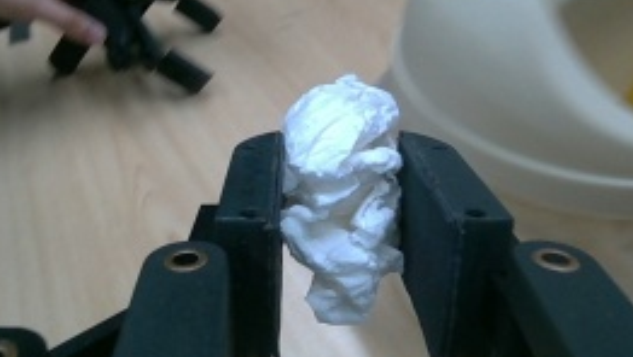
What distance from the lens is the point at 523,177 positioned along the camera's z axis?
16.0 cm

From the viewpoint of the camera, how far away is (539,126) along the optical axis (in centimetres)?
15.0

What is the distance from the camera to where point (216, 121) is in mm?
397

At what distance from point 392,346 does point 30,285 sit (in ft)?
0.677

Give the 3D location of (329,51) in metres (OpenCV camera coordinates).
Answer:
(0.011, -0.112, 0.457)

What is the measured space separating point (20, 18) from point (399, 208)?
364mm

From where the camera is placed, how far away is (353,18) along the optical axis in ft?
1.625

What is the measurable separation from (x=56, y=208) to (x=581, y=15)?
1.051 ft

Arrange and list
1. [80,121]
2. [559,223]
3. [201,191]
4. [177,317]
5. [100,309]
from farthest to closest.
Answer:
1. [80,121]
2. [201,191]
3. [100,309]
4. [559,223]
5. [177,317]

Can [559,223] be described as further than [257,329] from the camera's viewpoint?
Yes

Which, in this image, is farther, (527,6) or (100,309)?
(100,309)

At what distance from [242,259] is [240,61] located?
40.2cm

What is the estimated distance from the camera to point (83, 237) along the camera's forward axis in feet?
1.058

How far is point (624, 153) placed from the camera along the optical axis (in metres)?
0.145

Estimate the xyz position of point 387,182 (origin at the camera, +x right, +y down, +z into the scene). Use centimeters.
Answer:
(1.3, 0.1, 9.8)

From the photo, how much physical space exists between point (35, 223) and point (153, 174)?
0.264 ft

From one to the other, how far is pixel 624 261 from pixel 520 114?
2.52 inches

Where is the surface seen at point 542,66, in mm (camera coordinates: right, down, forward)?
(61, -31, 143)

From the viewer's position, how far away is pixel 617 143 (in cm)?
14.4

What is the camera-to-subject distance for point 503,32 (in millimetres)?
147

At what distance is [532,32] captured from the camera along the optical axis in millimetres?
143

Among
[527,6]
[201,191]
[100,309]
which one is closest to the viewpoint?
[527,6]
